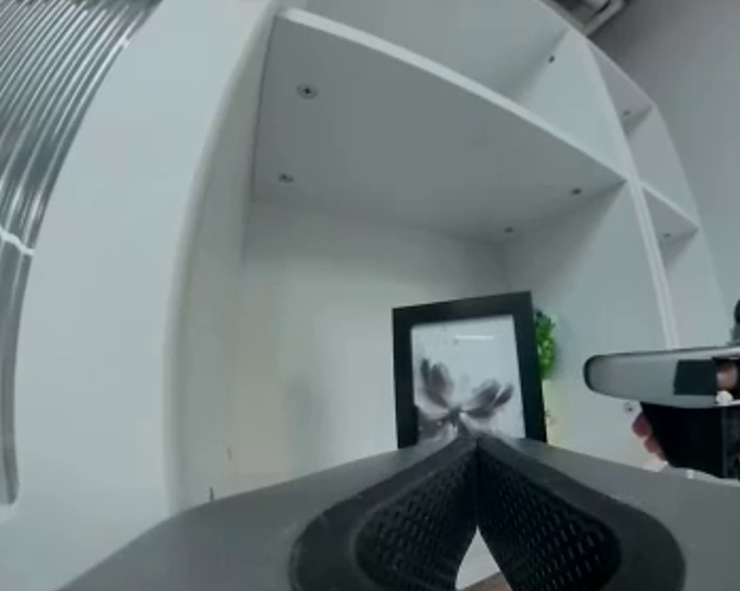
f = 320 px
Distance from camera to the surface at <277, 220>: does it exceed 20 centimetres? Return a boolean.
True
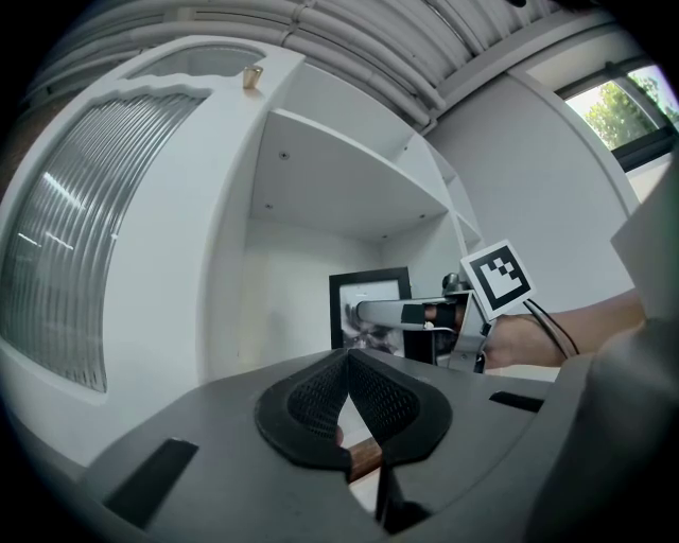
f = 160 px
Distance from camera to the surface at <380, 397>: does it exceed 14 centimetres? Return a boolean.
False
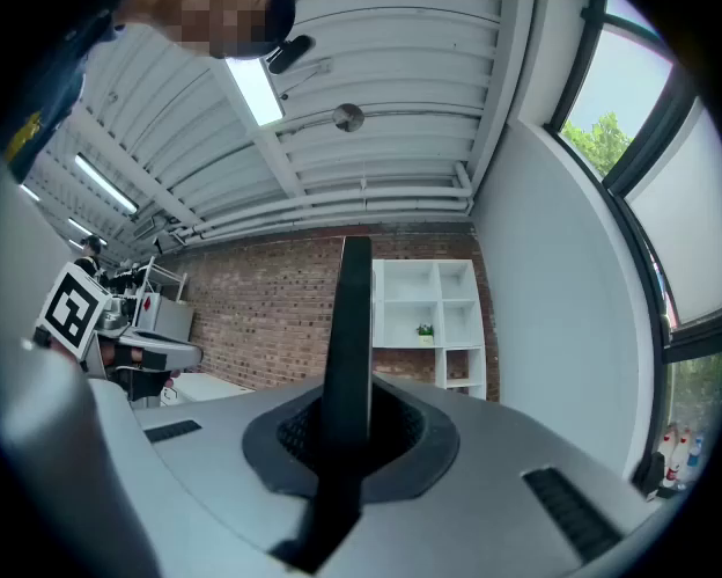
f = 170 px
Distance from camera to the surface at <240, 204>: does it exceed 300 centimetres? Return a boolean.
False
